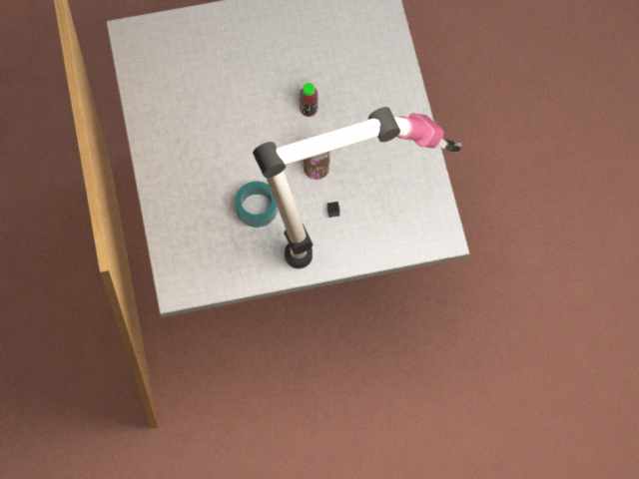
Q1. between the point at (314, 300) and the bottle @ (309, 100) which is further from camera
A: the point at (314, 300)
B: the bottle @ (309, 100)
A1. A

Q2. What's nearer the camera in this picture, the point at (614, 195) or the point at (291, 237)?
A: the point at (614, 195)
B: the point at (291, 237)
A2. B

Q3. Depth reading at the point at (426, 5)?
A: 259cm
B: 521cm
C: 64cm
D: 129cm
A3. B

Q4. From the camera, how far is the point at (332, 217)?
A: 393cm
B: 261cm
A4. A

